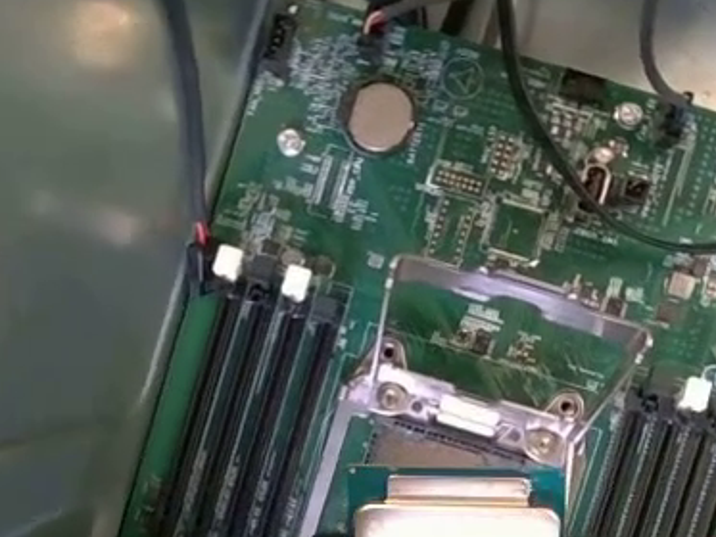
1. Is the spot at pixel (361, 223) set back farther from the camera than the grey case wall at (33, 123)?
yes
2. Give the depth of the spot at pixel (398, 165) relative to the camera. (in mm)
Approximately 234 mm.
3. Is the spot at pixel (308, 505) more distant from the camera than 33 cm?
no
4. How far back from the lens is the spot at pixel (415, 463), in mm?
I'd estimate 219 mm.
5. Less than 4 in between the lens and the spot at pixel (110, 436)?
no
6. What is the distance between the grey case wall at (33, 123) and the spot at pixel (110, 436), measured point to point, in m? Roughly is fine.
That's roughly 0.11 m.
